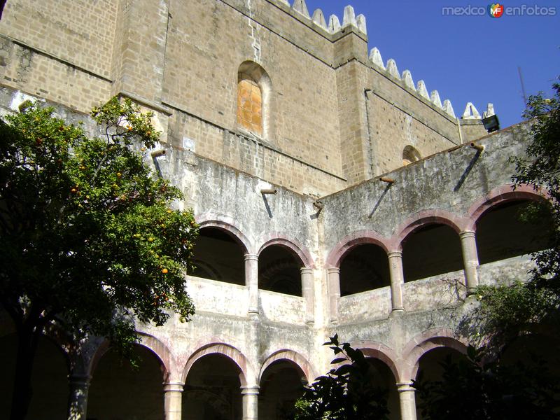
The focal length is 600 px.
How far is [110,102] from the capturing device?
26.2 ft

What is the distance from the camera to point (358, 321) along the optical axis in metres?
13.0

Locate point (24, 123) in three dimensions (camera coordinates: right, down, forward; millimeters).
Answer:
(-3046, -1032, 7168)

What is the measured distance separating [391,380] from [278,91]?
8918mm

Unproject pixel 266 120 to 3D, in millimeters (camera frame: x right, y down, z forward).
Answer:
(-406, -2675, 17859)

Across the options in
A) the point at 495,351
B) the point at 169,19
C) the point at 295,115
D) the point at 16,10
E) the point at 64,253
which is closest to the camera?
the point at 64,253

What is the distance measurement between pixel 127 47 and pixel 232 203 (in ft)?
15.6

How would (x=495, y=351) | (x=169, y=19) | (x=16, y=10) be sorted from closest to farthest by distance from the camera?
1. (x=495, y=351)
2. (x=16, y=10)
3. (x=169, y=19)

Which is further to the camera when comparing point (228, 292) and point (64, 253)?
point (228, 292)

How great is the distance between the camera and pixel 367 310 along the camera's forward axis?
42.6ft

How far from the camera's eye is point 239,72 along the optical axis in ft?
58.2

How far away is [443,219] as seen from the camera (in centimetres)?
1214

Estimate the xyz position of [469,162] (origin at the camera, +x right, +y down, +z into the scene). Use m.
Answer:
(3.76, -0.95, 11.94)

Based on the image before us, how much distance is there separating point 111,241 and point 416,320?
7.07 m

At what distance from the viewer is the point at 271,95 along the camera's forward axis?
17938 millimetres

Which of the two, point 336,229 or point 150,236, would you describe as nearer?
point 150,236

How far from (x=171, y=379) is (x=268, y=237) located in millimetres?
3790

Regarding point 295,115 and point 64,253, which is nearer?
point 64,253

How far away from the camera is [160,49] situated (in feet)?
47.8

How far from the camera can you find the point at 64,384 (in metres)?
12.4

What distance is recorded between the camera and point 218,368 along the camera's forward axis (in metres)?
14.4

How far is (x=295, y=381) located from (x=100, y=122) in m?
9.62

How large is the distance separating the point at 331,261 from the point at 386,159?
7.48 m
